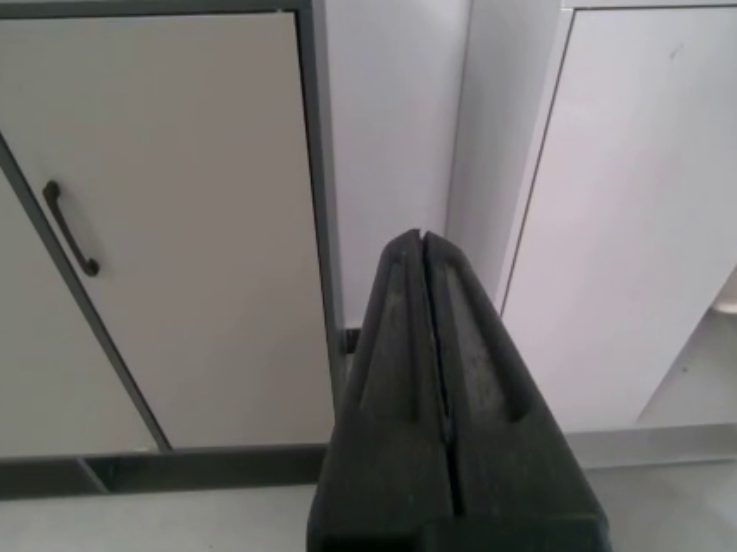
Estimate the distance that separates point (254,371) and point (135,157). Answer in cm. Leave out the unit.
29.2
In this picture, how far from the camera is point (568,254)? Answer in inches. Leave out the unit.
20.5
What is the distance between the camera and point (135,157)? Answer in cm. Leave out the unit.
43.0
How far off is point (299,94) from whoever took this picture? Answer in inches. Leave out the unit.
15.8
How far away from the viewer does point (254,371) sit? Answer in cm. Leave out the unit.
63.8
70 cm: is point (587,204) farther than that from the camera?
Nope
